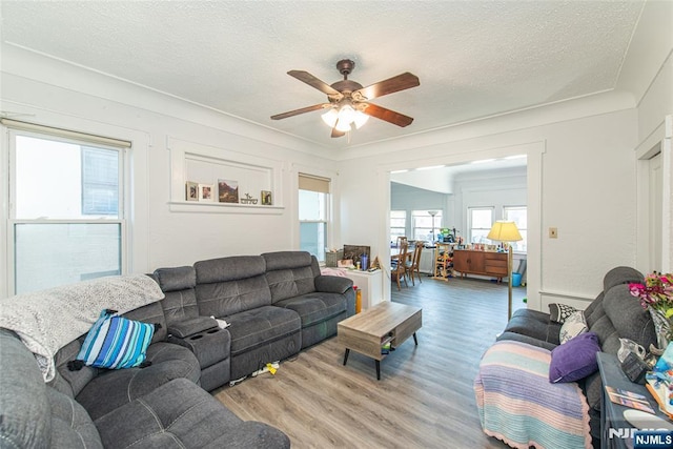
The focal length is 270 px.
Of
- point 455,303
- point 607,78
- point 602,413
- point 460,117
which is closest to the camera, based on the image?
point 602,413

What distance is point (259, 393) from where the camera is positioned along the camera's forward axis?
2.29 meters

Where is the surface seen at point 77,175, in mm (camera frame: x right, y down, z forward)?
(-2298, -438, 2434)

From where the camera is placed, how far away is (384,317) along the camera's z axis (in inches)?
115

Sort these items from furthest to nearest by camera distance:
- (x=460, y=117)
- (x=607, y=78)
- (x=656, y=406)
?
1. (x=460, y=117)
2. (x=607, y=78)
3. (x=656, y=406)

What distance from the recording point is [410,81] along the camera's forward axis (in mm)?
1754

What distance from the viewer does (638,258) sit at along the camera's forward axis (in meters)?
2.66

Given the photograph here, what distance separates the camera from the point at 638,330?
150 centimetres

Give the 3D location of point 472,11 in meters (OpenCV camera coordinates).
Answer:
(0.80, -1.25, 1.61)

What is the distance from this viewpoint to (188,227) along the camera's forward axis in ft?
10.0

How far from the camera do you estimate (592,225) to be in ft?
9.47

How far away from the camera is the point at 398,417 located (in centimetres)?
201

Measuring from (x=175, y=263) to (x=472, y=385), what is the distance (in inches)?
124

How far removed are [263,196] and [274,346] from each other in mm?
2020

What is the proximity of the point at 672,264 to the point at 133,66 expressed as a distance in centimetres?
408

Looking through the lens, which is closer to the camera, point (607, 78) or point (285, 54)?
point (285, 54)

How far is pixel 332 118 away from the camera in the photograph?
2.20 m

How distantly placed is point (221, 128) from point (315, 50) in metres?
1.82

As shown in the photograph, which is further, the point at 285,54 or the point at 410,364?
the point at 410,364

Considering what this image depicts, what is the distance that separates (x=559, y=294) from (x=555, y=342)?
1057 millimetres

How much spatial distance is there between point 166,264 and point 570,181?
4.42m

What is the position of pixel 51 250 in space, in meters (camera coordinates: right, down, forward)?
(-2.39, 0.22, 2.30)

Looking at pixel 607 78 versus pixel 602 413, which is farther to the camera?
pixel 607 78
